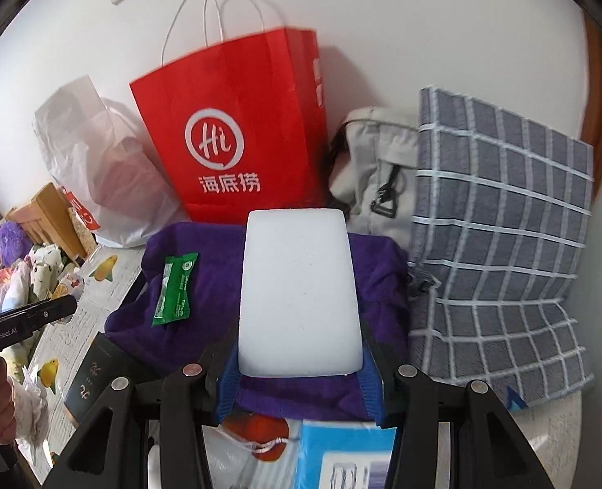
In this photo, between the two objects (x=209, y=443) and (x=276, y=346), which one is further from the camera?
(x=209, y=443)

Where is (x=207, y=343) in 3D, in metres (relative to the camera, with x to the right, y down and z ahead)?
(-0.106, 0.111, 0.254)

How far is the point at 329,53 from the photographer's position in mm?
274

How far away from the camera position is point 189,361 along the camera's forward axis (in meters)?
0.24

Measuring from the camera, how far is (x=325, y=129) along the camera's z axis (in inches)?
12.79

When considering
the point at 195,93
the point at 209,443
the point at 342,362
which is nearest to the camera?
the point at 342,362

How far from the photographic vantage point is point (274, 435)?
0.18 m

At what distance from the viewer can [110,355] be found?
0.19m

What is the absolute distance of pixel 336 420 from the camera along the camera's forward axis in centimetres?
14.8

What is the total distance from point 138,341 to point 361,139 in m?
0.35

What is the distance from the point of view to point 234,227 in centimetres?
34.0

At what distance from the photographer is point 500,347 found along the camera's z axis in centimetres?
18.3

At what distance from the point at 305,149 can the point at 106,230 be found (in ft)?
1.16

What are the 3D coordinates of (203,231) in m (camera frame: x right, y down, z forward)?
(-0.145, -0.021, 0.352)

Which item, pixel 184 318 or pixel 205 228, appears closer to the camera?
pixel 184 318

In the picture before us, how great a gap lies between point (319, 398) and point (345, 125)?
29.6cm

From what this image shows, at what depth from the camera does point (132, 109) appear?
370 mm

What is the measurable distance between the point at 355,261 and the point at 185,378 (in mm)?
253

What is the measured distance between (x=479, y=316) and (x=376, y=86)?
1.057 feet

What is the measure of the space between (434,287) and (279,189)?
0.21m

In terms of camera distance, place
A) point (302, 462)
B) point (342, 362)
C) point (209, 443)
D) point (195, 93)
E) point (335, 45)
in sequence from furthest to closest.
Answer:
point (335, 45) > point (195, 93) > point (209, 443) > point (302, 462) > point (342, 362)

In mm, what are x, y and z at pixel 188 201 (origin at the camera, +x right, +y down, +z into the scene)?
(-181, -71, 374)

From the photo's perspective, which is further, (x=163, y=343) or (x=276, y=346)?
(x=163, y=343)
